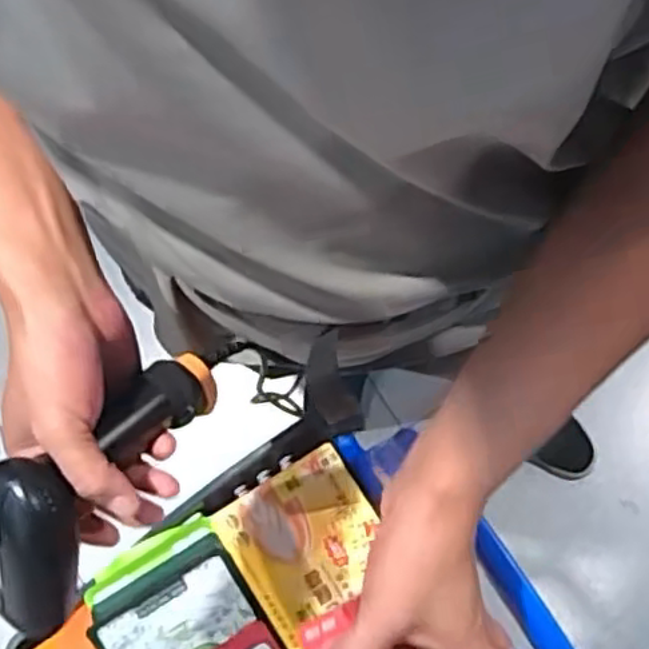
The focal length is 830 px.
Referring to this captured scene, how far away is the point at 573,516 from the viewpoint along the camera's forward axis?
1414 millimetres

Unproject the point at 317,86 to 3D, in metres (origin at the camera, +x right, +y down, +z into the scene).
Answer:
(-0.003, -0.082, 0.286)

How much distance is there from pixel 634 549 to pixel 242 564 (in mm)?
883

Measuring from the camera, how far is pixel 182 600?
2.372 ft

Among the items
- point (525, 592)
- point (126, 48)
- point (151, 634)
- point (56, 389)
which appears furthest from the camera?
point (151, 634)

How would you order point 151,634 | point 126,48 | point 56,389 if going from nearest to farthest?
1. point 126,48
2. point 56,389
3. point 151,634

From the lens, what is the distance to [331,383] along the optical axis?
1.580 feet

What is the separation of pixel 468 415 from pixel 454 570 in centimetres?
8.3

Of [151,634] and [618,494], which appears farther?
[618,494]

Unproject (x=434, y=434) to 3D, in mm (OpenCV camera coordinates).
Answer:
(59, 59, 439)

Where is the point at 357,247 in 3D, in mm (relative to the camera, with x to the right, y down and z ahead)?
(16, -37, 398)

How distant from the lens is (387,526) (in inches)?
17.15

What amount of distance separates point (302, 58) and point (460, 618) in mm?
302

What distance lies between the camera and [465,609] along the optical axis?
0.436 m

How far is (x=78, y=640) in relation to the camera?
87.5cm

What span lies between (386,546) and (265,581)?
0.334 metres

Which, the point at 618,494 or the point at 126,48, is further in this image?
the point at 618,494

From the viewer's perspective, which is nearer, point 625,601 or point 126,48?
point 126,48

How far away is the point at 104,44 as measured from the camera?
0.285m

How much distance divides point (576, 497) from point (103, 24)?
131.5cm

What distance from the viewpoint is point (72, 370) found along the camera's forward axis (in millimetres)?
421

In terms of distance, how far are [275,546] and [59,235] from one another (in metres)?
0.404

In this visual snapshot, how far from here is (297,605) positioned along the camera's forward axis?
732 mm
